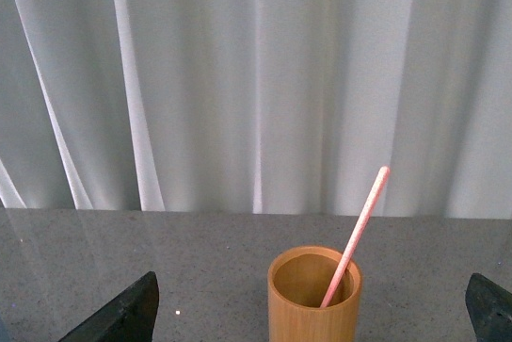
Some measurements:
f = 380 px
Robot, how far forward along the gripper's pointing direction is the slim pink chopstick from your fingertips? [meters] Roughly is fine.
Answer:
0.20 metres
Which way is the slim pink chopstick from the fingertips, left or right, and how far? [meters] Roughly is fine.
Answer:
right: 0.08 metres
